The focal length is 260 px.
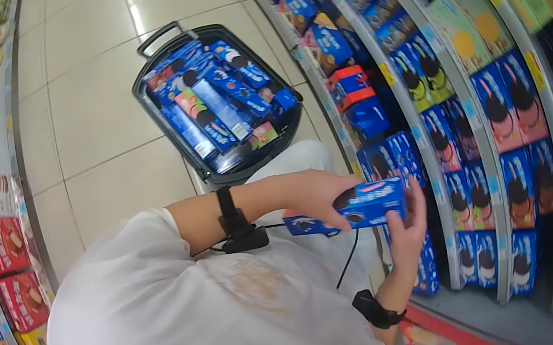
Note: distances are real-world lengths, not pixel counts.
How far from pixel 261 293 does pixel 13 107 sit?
1.71 meters

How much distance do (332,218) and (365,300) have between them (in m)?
0.16

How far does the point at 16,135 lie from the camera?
889 mm

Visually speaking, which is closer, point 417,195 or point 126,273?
point 126,273

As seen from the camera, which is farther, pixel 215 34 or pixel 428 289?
pixel 428 289

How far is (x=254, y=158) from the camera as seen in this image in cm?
75.8

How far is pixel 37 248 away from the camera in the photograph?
0.84 meters

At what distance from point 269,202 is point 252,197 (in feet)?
0.09

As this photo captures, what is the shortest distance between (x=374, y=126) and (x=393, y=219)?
69.2cm

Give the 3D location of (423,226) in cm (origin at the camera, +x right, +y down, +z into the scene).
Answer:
(24.3, 8.6, 36.5)

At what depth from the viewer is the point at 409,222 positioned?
0.36 m

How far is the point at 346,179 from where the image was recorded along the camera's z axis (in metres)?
0.40

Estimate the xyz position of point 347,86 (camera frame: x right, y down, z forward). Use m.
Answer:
(0.302, -0.341, 0.988)

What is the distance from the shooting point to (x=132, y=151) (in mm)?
1112

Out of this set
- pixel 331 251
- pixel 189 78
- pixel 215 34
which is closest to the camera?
pixel 331 251

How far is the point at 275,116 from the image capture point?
30.96 inches

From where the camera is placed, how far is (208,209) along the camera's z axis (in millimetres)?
380

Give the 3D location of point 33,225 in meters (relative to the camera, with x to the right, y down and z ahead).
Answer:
(-1.225, 0.300, 0.875)

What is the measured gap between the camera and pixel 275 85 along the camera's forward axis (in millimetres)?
780

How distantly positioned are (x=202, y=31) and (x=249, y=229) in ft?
2.24

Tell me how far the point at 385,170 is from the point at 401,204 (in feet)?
2.03

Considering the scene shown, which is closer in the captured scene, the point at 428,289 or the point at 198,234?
the point at 198,234

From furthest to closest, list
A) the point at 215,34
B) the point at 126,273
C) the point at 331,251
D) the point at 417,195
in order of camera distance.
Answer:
1. the point at 215,34
2. the point at 331,251
3. the point at 417,195
4. the point at 126,273
